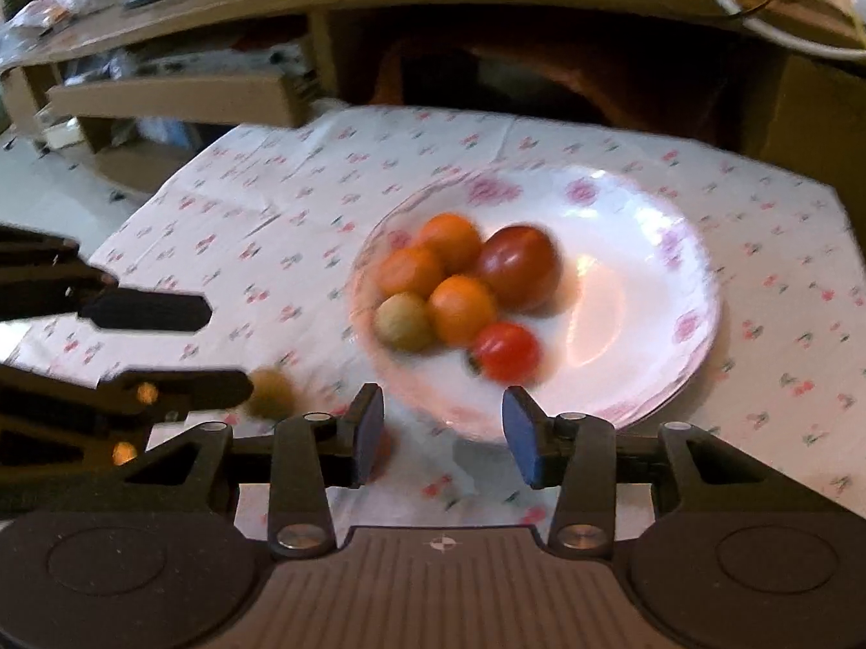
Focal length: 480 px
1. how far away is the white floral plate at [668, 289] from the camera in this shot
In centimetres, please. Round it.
23
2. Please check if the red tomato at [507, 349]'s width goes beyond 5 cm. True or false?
false
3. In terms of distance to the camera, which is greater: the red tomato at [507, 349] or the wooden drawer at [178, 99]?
wooden drawer
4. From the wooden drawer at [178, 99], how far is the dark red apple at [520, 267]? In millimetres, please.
472
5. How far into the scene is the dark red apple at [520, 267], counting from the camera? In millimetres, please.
222
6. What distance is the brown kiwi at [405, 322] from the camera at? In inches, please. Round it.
8
